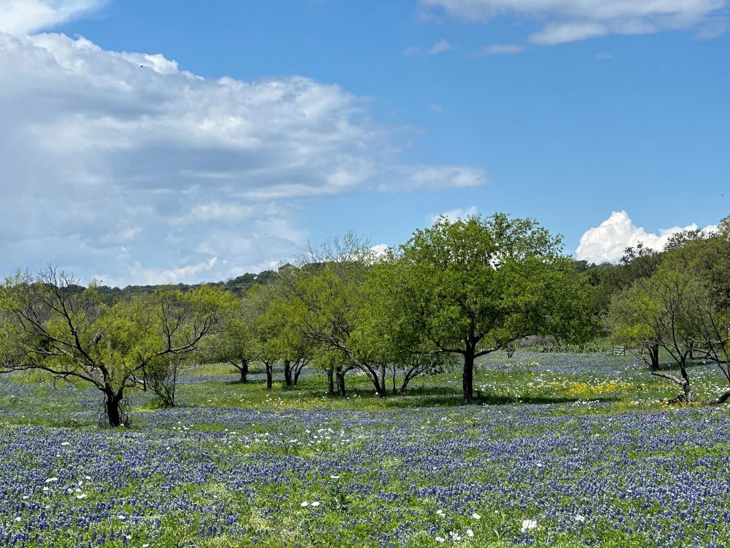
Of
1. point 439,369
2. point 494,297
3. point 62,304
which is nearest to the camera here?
point 62,304

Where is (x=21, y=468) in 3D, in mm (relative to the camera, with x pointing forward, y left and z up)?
(15553, 7476, -4256)

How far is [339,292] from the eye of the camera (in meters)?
51.5

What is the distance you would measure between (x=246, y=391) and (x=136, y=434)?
34959 mm

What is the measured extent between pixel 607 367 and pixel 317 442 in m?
43.7

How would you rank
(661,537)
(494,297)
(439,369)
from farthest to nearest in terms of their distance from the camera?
1. (439,369)
2. (494,297)
3. (661,537)

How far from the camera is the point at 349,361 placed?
4832cm

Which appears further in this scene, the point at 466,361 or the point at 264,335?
the point at 264,335

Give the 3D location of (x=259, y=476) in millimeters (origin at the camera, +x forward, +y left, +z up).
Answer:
(15866, 2390, -4625)

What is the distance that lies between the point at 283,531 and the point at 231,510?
1.64 metres

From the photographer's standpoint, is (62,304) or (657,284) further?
(657,284)

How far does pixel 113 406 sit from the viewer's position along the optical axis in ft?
94.2

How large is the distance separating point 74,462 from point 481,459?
987 cm

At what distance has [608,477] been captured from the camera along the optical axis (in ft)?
47.2

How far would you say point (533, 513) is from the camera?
12293 mm

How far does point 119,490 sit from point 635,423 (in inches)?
624

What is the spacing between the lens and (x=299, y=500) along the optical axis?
13760mm

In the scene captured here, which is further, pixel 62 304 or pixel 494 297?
pixel 494 297

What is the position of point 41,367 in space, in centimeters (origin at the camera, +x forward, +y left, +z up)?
(2874, 1290, -379)

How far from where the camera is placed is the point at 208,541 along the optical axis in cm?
1112

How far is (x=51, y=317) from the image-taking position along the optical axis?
31677 millimetres

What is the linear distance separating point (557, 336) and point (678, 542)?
2736cm

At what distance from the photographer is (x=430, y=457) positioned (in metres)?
18.4
